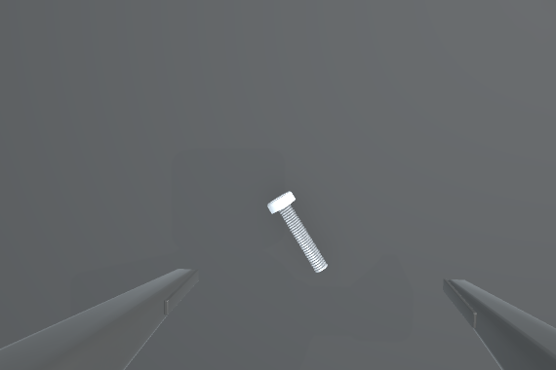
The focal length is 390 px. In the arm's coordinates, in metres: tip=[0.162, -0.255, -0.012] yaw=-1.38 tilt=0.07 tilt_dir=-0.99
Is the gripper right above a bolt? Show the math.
Bolt: pixel (297, 229)
Where the gripper would land: (312, 235)
Gap right in the picture ≈ -0.008 m
Gap up in the picture ≈ 0.006 m
Picture right, in the arm's axes = (cos(yaw), sin(yaw)) = (cos(-1.38), sin(-1.38)) = (0.190, -0.982)
Picture up, in the arm's axes = (-sin(yaw), cos(yaw)) = (0.982, 0.190)
Move = gap right × picture right + gap up × picture up = -0.008 × (0.190, -0.982) + 0.006 × (0.982, 0.190) = (0.004, 0.009) m
New position = tip + move = (0.162, -0.255) + (0.004, 0.009) = (0.166, -0.246) m
Length of the move = √(0.004² + 0.009²) = 0.010 m
Lined up (within 0.02 m)? 0.010 < 0.02, so yes
